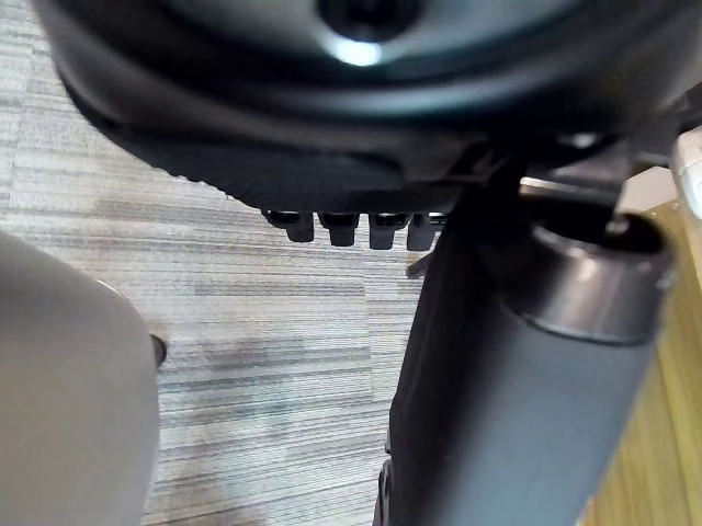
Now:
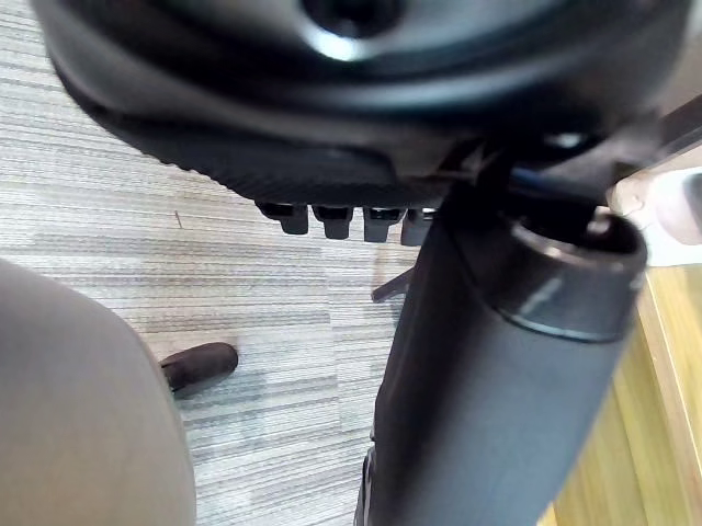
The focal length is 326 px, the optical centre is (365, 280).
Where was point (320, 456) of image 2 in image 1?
[352, 422]
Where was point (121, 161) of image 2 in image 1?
hidden
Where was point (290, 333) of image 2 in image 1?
[326, 303]
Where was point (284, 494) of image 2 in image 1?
[317, 455]
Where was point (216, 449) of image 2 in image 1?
[256, 407]
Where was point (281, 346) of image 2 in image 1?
[317, 315]
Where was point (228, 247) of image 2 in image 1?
hidden
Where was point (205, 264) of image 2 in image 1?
[249, 233]
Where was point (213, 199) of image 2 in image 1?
hidden
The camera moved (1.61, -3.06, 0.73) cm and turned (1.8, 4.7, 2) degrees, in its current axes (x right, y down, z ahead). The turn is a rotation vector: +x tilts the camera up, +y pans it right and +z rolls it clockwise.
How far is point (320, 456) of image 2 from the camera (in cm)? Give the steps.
Match in image 1: (352, 422)
Lens distortion: small
Corrected for the turn = (352, 422) rotated by (-1.8, -4.7, -2) degrees = (330, 436)
Shift in y = 436 - 456 = -20 px
Pixels from centre = 436 - 280 = 156 px
Depth = (focal length * move down - pixels from centre * move ahead) / shift = (326 * (-3.06) - 156 * 0.73) / (-20) = (-997.56 - 113.88) / (-20) = -1111.44 / (-20) = 55.6 cm
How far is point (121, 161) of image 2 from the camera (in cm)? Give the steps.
Match in image 1: hidden, so can't triangulate
Estimated depth ~ 52.7 cm
